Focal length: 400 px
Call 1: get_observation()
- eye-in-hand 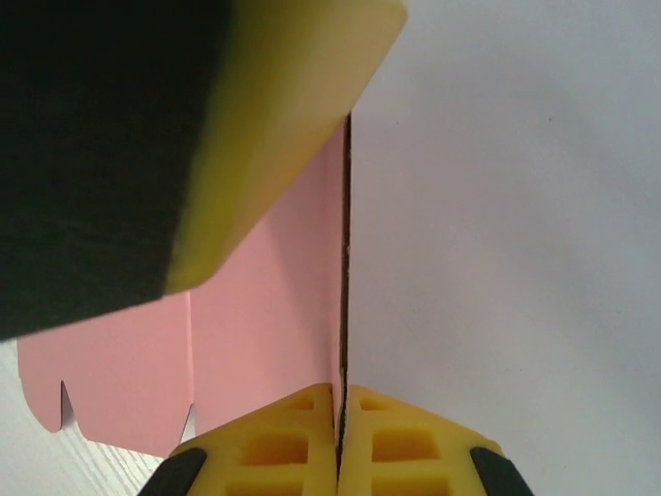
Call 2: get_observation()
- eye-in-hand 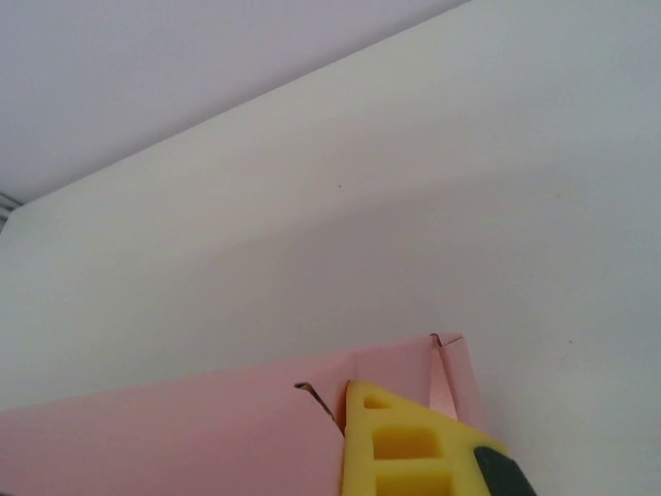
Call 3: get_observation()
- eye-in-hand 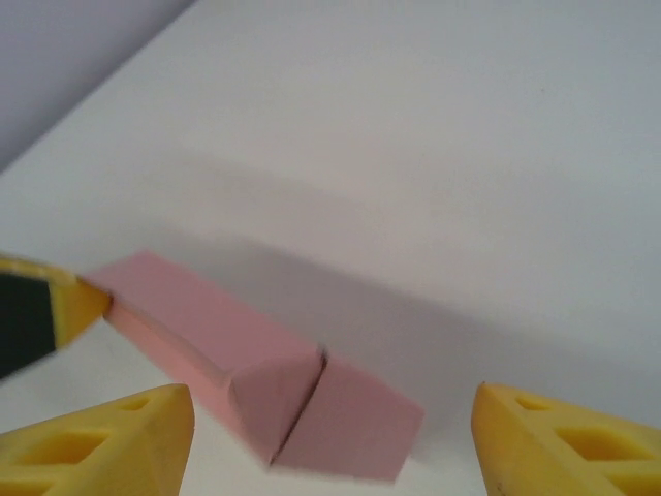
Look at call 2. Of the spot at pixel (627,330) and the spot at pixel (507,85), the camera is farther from the spot at pixel (507,85).
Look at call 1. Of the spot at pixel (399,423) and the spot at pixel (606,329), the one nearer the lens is the spot at pixel (399,423).
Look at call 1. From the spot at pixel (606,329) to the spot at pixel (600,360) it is 23 mm.
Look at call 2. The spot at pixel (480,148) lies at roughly 288 mm from the camera.
